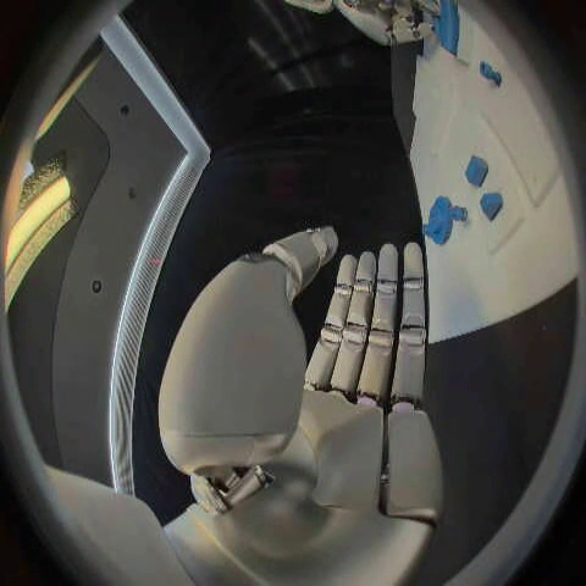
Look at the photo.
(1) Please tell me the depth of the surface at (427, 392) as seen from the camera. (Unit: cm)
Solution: approximately 20.7 cm
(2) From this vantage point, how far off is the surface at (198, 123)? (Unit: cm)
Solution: approximately 120.4 cm
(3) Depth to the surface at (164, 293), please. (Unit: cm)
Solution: approximately 101.9 cm
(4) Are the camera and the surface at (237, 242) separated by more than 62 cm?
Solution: yes
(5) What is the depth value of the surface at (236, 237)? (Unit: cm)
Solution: approximately 88.6 cm
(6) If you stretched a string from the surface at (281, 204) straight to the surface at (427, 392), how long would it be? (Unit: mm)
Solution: approximately 859 mm
